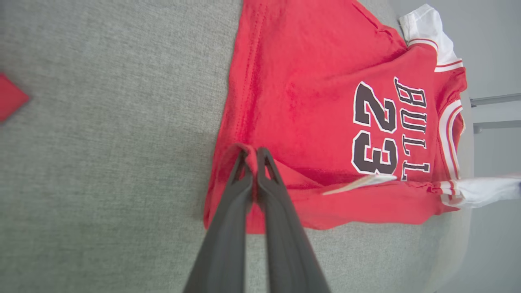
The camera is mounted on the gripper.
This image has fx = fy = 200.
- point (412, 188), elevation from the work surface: 20 mm
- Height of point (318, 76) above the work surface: 0 mm
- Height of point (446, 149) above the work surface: 16 mm
